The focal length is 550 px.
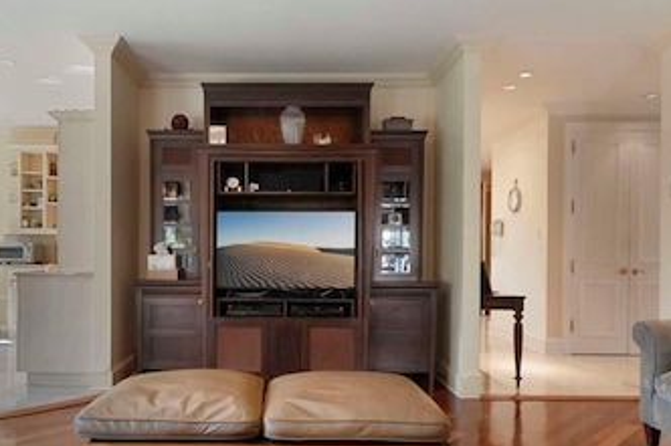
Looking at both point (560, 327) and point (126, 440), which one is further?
point (560, 327)

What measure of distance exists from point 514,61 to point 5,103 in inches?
206

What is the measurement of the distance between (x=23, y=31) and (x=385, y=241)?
128 inches

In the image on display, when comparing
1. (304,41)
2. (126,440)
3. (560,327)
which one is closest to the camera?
(126,440)

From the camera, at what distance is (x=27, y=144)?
272 inches

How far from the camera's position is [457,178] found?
4.43m

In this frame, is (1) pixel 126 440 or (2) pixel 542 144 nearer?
(1) pixel 126 440

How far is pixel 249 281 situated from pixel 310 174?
1071 millimetres

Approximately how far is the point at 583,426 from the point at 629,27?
2750 mm

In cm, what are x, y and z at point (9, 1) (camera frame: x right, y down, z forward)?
(-210, -142, 344)

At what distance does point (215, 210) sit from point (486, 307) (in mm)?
2296

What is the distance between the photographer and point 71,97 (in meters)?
5.78

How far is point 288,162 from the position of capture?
15.4ft

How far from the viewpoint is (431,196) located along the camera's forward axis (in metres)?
5.12

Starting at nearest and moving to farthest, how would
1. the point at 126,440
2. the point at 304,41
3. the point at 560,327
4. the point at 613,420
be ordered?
1. the point at 126,440
2. the point at 613,420
3. the point at 304,41
4. the point at 560,327

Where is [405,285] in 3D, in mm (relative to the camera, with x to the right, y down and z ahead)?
(537, 518, 4509)

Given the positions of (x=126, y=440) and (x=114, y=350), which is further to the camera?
(x=114, y=350)

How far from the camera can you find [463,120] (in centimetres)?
436

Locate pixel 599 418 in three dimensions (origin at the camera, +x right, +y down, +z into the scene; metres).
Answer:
(1.65, 1.26, 3.63)

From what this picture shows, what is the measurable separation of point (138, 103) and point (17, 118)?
2.74 metres

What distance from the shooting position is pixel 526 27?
4.13m

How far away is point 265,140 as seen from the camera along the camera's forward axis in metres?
4.96

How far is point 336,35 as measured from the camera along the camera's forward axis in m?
4.17
